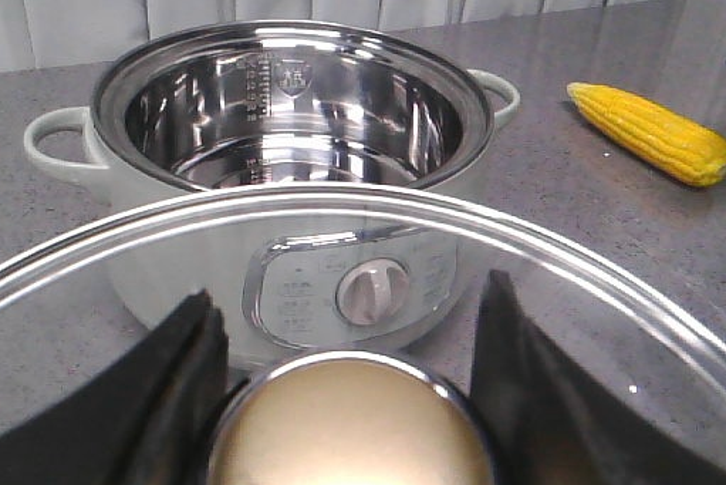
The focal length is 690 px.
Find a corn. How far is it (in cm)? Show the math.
Position in the image: (684, 148)
Opposite edges: (634, 153), (658, 105)
Span in the image = √((658 − 634)² + (153 − 105)²) = 54 px
Real span ≈ 5.0 cm
Distance from the camera = focal length × real span ÷ span in the image = 690 × 5.0 ÷ 54 = 63.9 cm
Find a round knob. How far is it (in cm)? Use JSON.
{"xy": [374, 286], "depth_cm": 34.7}
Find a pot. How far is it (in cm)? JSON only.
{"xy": [242, 104], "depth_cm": 51.2}
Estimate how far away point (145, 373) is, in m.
0.090
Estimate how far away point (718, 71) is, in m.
0.857
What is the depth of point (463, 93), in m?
0.444
